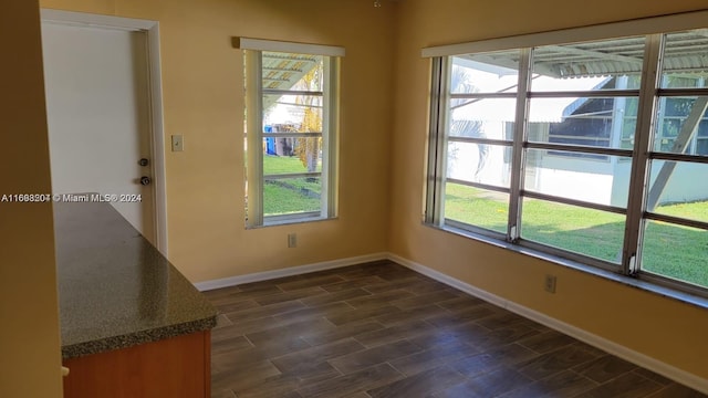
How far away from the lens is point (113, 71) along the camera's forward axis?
368 centimetres

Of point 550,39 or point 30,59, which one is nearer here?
point 30,59

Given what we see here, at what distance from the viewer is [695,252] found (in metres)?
2.94

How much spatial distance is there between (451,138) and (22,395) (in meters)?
3.94

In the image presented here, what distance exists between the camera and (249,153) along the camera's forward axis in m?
4.33

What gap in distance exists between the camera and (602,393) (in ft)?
9.09

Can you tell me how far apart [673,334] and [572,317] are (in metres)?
0.63

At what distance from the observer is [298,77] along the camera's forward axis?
4496mm

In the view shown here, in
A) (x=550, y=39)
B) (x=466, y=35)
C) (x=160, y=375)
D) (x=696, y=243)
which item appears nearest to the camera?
(x=160, y=375)

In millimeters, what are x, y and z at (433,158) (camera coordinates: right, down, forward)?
(692, -353, 4609)

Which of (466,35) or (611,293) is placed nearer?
(611,293)

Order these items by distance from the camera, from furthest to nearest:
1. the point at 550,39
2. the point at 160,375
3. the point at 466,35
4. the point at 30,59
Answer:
the point at 466,35
the point at 550,39
the point at 160,375
the point at 30,59

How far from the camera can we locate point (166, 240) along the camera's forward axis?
3988 mm

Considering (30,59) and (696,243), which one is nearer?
(30,59)

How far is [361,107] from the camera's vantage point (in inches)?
189

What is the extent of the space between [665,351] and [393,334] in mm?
1572

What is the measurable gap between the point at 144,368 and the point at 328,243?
3.52 m

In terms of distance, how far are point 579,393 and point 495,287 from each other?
4.30 ft

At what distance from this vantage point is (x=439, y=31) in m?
4.34

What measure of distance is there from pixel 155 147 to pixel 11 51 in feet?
10.5

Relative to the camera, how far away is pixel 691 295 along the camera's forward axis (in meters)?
2.90

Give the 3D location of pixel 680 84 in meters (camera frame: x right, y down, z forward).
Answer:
(1.78, -0.62, 2.88)

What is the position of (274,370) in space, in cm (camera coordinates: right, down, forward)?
(-44, 96, 293)
